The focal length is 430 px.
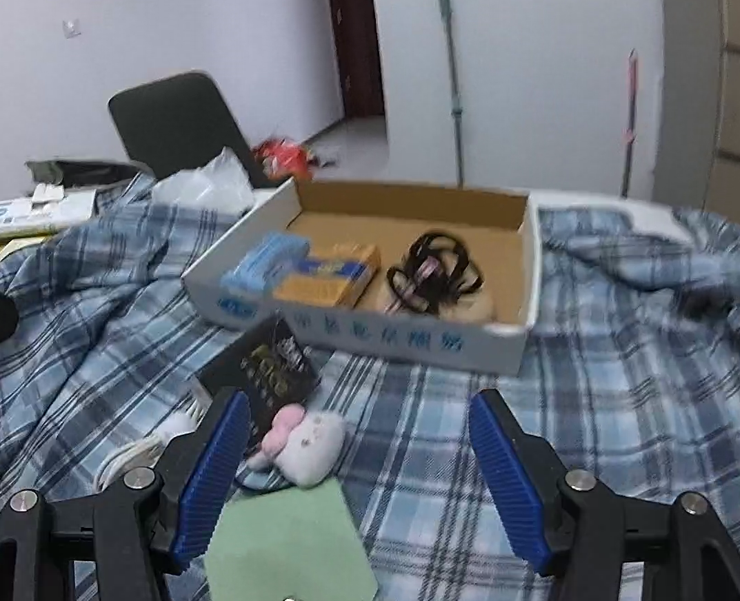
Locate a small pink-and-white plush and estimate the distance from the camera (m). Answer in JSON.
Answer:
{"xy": [305, 439], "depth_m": 0.188}

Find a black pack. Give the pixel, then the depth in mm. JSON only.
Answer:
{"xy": [271, 370], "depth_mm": 217}

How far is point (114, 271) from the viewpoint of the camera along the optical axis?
0.35 metres

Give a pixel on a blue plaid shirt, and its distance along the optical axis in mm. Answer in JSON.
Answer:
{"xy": [667, 377], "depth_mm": 211}

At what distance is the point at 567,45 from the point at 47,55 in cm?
194.1

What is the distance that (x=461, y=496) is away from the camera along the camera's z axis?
18.3 cm

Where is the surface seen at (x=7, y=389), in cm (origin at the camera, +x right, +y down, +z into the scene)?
(-30.5, 7.9, 25.4)

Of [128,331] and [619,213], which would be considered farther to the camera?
[619,213]

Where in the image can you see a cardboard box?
(523, 267)

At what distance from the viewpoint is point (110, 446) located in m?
0.21

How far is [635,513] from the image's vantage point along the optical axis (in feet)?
0.22

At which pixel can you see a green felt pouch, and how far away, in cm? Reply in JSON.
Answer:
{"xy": [292, 584], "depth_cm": 14.5}

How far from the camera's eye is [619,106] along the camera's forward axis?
1.08 meters

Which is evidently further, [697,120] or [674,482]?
[697,120]

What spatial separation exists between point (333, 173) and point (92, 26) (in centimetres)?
185.7

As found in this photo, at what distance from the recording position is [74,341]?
27.8 centimetres

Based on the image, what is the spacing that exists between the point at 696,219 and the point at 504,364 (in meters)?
0.34

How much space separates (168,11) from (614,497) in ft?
8.35

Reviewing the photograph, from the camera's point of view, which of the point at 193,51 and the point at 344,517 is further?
the point at 193,51

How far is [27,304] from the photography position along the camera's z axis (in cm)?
29.7

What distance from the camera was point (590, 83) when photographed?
1.08 metres

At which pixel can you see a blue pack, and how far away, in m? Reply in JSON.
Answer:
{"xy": [264, 256], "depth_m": 0.321}

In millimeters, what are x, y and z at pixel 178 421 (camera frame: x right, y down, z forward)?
(-102, 66, 204)
